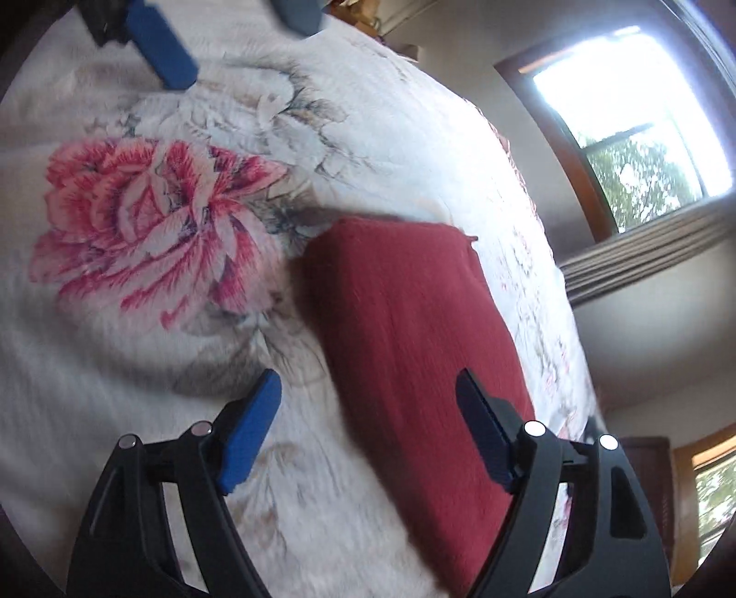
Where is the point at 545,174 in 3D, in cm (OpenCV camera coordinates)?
(116.3, -84.6, 147.6)

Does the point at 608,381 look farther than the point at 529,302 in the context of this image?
Yes

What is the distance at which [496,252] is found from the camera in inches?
17.22

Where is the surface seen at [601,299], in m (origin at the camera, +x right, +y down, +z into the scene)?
(1.467, -0.013, 1.356)

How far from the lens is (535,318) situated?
0.536 m

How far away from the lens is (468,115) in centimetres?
72.7

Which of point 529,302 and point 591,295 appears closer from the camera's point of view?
point 529,302

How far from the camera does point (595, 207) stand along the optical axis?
4.359 feet

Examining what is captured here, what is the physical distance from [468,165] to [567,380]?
61.4 centimetres

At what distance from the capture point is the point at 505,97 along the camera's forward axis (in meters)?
1.448

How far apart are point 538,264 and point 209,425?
90.7 cm

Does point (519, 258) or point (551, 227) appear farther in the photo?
point (551, 227)

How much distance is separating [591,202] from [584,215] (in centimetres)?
10.9

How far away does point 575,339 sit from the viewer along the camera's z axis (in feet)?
3.015

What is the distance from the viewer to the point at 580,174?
132.8 centimetres

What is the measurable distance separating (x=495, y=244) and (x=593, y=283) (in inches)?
56.78

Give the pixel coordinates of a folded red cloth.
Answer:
(414,331)

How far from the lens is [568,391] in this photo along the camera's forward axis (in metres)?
0.601
